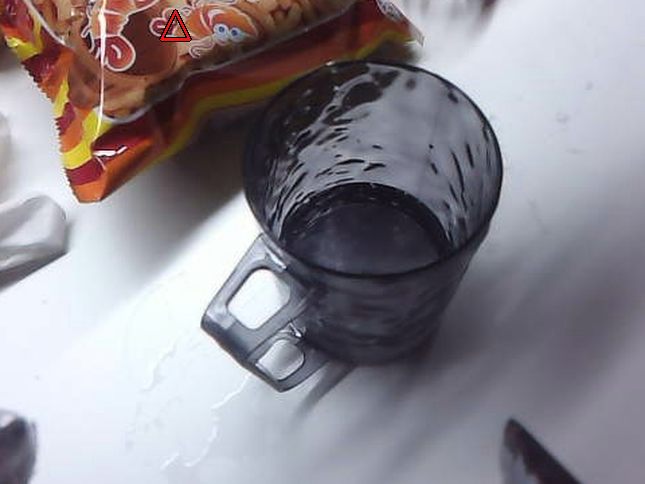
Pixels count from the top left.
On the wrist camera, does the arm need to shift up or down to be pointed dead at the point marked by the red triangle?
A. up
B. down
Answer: A
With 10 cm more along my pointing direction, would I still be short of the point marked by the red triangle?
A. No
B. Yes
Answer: B
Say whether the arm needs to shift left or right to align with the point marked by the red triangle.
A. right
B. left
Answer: B
